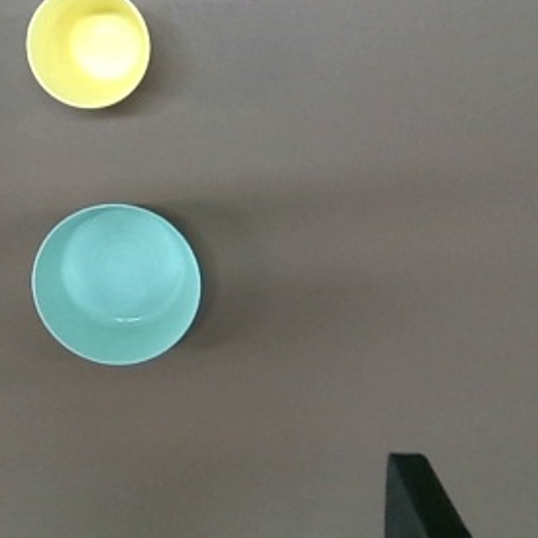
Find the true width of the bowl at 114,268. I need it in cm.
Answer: 12.4cm
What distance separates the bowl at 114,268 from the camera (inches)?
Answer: 23.0in
